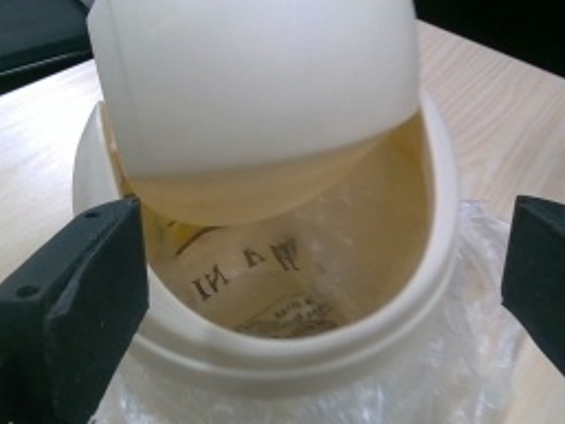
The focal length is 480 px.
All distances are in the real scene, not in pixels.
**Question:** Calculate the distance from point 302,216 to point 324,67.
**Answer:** 5.5 inches

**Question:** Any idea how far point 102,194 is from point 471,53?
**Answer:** 19.9 inches

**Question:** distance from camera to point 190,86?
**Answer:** 4.5 inches

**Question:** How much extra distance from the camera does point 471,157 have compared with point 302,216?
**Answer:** 6.0 inches

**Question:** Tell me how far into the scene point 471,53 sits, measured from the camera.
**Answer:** 20.6 inches

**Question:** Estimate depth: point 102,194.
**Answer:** 4.9 inches

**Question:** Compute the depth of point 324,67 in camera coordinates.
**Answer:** 4.6 inches

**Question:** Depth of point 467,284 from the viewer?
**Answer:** 11.1 inches

